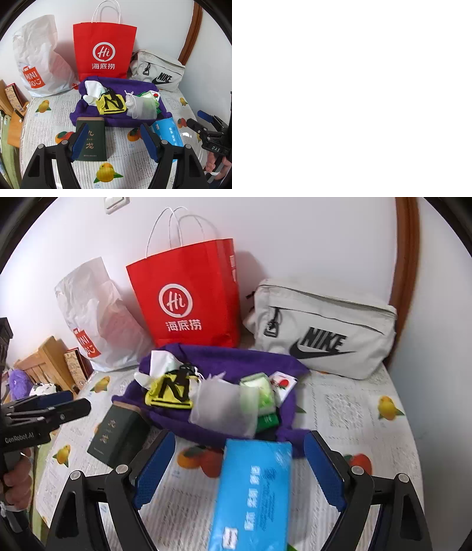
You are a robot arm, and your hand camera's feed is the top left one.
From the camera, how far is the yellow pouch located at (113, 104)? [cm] Somewhere near 30.7 centimeters.
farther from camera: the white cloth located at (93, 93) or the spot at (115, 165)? That's the white cloth located at (93, 93).
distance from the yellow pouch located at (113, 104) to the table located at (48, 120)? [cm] ~25.7 centimeters
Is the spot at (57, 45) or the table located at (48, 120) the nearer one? the table located at (48, 120)
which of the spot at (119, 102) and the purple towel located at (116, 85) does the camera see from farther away I'd go with the purple towel located at (116, 85).
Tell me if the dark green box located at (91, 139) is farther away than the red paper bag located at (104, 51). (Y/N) N
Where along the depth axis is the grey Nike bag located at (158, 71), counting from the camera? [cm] Depth: 38.3 centimeters.
